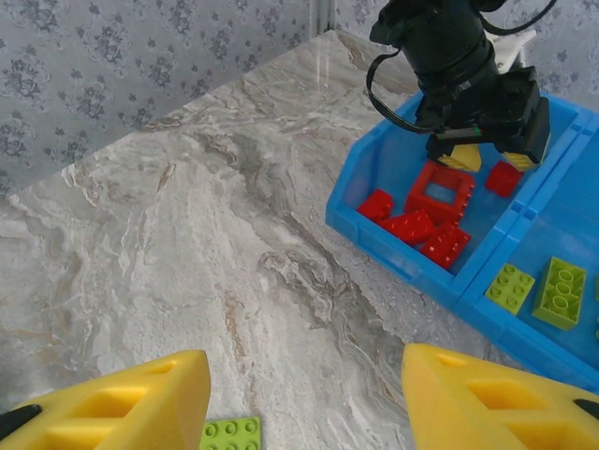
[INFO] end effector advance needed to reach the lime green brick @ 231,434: 12 cm
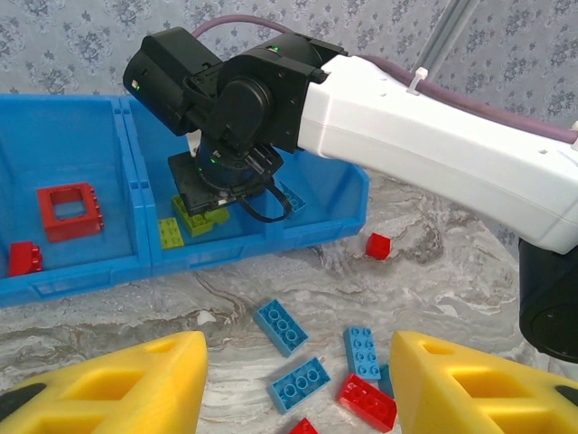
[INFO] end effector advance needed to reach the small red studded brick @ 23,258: 25 cm
